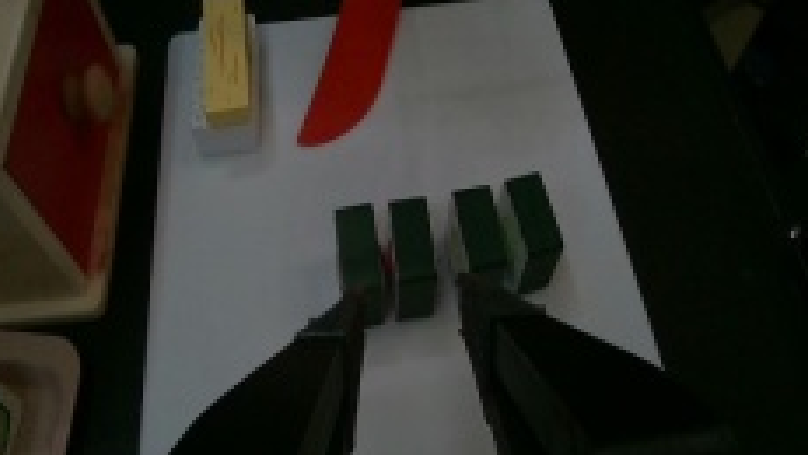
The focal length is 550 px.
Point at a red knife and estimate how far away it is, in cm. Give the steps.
Pixel: (355, 26)
Endpoints: (344, 1), (398, 16)
Size in pixels = sqrt((398 - 344)**2 + (16 - 1)**2) = 56 px
Physical size ~ 3.8 cm
Distance = focal length * physical size / size in pixels = 550 * 3.8 / 56 = 37.3 cm
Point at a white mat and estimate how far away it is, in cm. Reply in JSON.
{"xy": [568, 148], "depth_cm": 33.9}
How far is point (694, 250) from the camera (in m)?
0.314
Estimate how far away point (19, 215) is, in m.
0.242
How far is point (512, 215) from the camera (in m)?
0.283
